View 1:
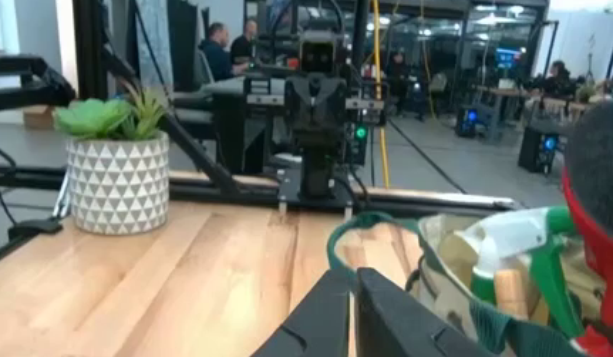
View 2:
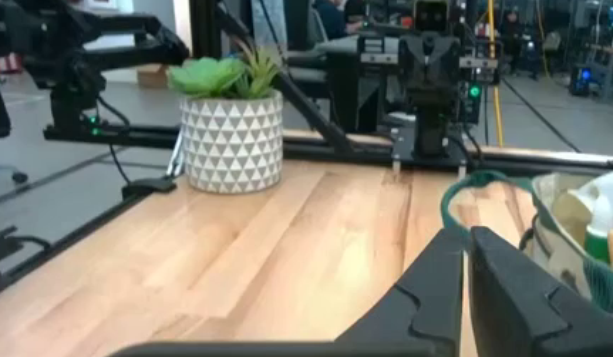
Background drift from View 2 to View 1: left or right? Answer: Left.
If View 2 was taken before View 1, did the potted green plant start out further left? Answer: No.
